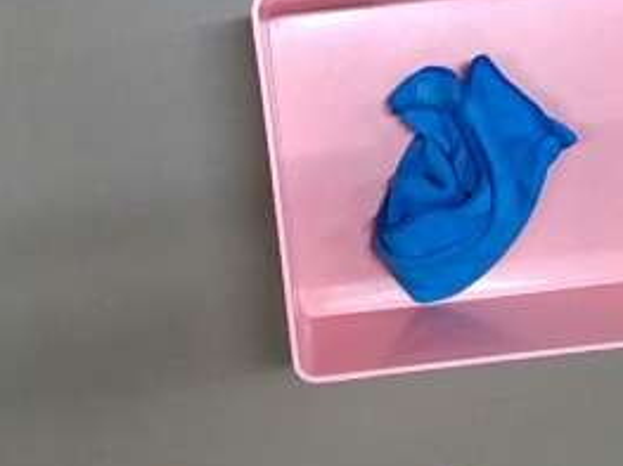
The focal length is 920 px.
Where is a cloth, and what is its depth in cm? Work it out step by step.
Pixel: (465, 190)
Edges: (379, 251), (520, 91)
Size in pixels = √((520 − 379)² + (251 − 91)²) = 213 px
Physical size ≈ 14.3 cm
Distance from the camera = focal length × physical size / size in pixels = 920 × 14.3 / 213 = 61.8 cm
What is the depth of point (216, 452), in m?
0.67
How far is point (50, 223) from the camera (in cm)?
64.8
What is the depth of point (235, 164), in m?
0.64
